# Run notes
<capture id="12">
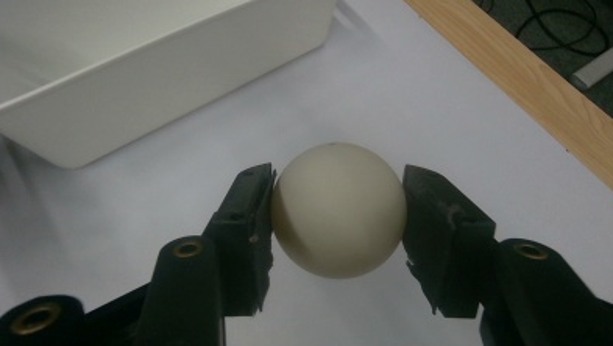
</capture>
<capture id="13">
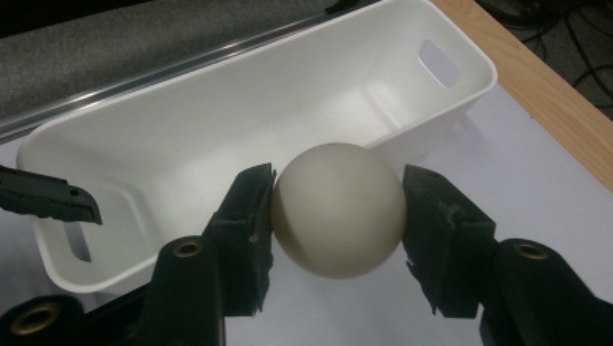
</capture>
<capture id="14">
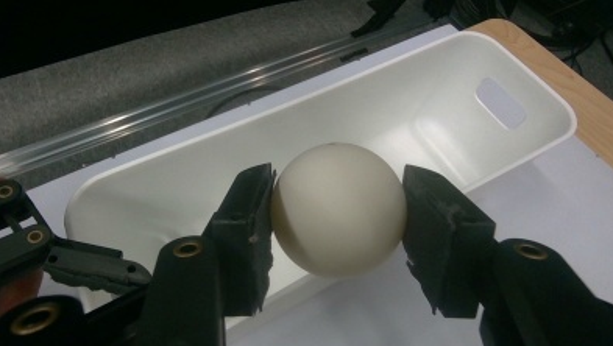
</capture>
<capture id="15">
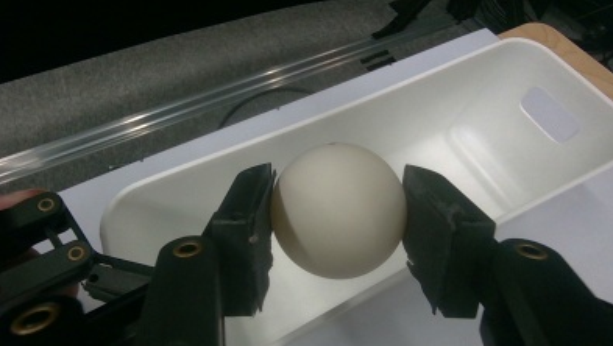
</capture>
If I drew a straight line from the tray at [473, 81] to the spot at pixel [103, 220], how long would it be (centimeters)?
about 24.9 cm
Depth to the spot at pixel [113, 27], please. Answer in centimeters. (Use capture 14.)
about 102.0 cm
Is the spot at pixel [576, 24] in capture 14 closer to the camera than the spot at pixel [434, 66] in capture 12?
nope
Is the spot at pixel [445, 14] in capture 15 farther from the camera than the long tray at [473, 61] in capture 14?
yep
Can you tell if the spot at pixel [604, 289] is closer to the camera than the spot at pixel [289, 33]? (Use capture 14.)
yep
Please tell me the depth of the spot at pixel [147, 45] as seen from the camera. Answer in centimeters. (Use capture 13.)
about 117.0 cm
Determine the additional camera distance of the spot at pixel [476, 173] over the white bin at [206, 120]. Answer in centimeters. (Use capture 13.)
about 5.4 cm
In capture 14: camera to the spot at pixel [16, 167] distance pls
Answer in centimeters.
about 103.5 cm
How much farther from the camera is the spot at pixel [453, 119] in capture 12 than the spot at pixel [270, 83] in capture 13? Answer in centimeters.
7.1 cm
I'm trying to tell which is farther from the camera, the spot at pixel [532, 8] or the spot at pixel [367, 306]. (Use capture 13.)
the spot at pixel [532, 8]
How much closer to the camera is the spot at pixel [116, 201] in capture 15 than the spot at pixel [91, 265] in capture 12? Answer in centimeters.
8.0 cm
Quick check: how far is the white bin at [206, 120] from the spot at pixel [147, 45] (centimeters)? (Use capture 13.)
about 112.0 cm
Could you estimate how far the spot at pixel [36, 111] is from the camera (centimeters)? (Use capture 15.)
about 113.8 cm
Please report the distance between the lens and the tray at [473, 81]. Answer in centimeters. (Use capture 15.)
about 24.5 cm
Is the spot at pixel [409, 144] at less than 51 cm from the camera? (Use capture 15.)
yep
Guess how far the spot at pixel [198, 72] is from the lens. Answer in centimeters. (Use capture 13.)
about 20.3 cm
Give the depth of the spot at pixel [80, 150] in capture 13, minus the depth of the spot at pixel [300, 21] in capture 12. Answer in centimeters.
-7.7 cm
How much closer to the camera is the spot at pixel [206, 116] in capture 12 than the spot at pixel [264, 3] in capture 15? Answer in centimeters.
85.6 cm
